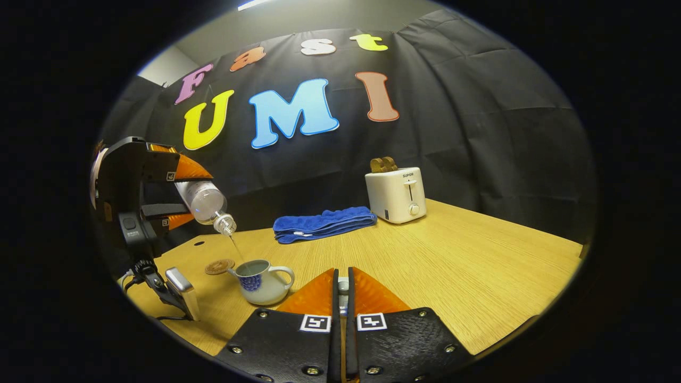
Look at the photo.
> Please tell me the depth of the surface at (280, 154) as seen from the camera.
Its depth is about 64.2 cm.
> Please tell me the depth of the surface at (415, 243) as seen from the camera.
Its depth is about 32.6 cm.
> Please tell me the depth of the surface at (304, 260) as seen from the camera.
Its depth is about 34.7 cm.
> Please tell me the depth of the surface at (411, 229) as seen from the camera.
Its depth is about 41.2 cm.
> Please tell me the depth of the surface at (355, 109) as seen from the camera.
Its depth is about 64.6 cm.
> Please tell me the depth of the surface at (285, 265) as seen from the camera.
Its depth is about 32.9 cm.
